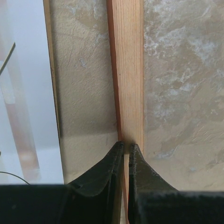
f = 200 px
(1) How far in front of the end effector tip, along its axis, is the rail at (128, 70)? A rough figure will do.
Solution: It's 2 cm.
